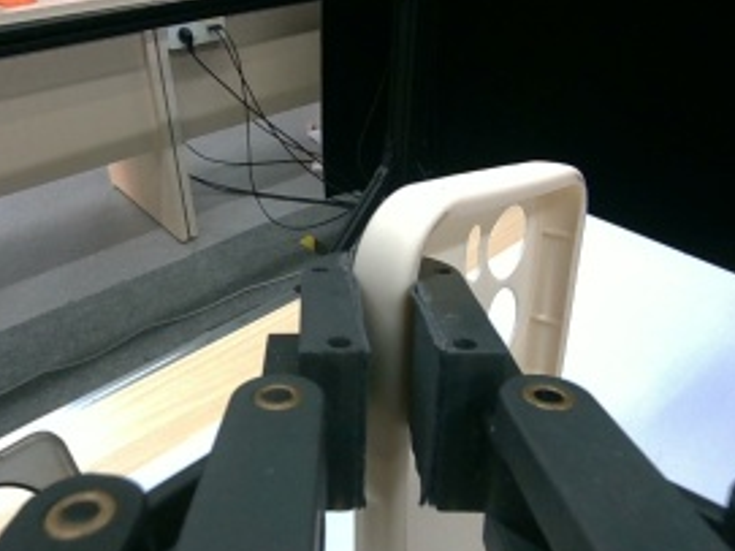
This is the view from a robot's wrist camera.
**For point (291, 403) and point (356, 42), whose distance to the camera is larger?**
Point (356, 42).

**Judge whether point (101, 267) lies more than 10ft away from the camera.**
No.

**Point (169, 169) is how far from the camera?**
5.7ft.

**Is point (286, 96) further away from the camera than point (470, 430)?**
Yes.

